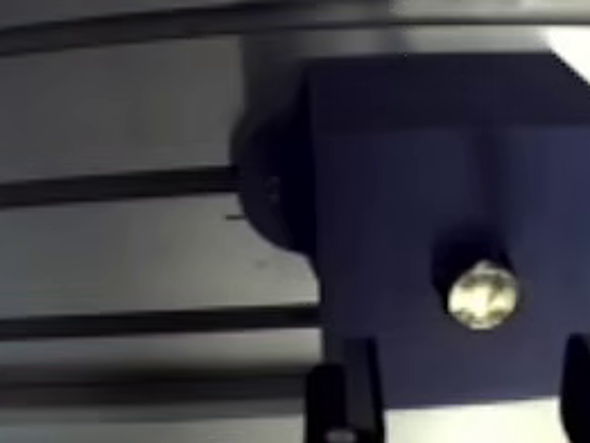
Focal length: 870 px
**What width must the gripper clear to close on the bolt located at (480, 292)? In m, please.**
0.016 m

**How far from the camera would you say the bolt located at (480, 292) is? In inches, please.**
7.8 in

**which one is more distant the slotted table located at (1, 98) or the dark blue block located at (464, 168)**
the slotted table

